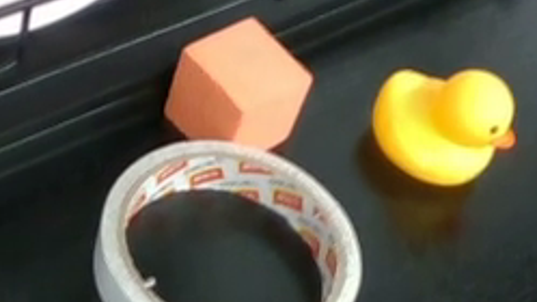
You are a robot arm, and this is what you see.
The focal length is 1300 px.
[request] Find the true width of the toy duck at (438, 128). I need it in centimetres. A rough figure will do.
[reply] Just about 5 cm.
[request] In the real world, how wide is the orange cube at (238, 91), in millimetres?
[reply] It measures about 50 mm.
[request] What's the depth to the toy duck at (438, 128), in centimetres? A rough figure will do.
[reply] The depth is 51 cm.
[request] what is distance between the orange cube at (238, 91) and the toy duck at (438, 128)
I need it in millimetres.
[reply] Roughly 84 mm.
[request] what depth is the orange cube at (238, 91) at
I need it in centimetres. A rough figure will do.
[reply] Maybe 49 cm.
